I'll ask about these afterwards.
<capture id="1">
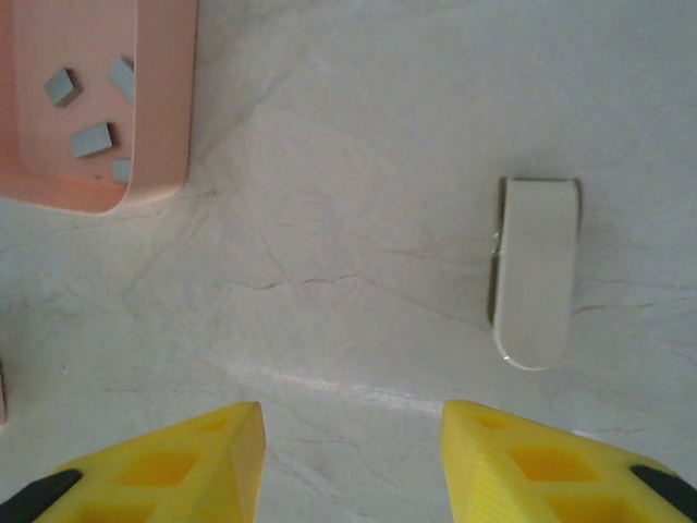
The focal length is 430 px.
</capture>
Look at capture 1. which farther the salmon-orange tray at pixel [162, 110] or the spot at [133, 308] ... the spot at [133, 308]
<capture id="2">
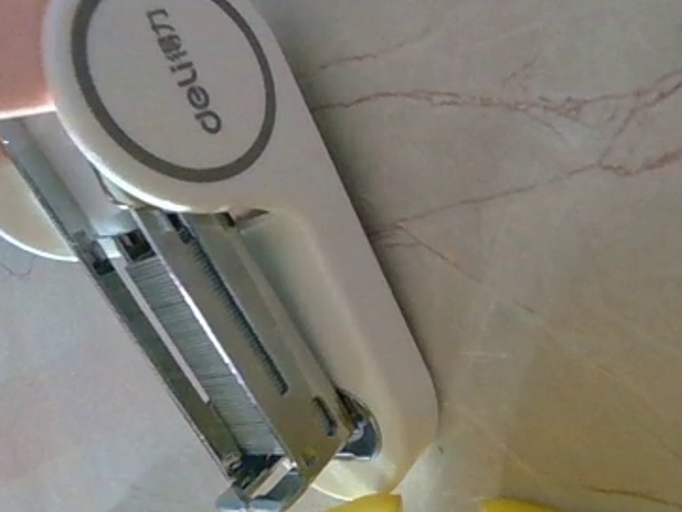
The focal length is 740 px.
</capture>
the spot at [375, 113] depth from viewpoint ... 8.0 cm
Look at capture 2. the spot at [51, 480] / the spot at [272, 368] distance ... 15.4 cm
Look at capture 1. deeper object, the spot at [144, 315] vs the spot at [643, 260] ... the spot at [144, 315]
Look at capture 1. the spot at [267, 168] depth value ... 20.0 cm
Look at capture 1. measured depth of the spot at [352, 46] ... 17.9 cm
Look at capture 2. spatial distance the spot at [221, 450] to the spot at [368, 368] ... 2.1 cm
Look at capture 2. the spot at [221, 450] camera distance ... 9.1 cm
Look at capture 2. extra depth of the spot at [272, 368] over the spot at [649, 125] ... 2.6 cm
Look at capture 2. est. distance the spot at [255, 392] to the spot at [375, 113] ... 3.3 cm
